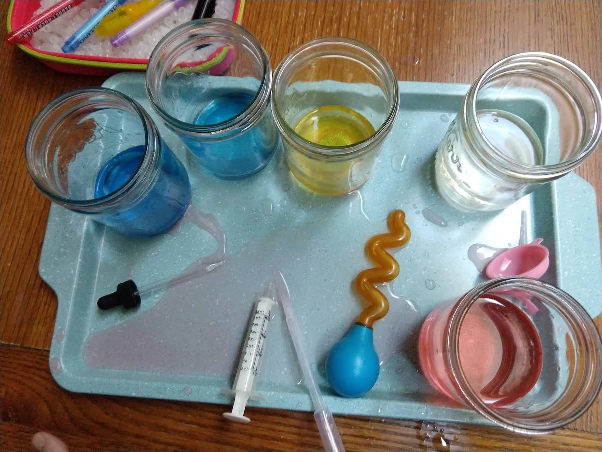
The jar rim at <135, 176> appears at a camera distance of 34 centimeters.
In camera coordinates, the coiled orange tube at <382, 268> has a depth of 37 centimeters.
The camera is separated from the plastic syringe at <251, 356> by 36 centimeters.
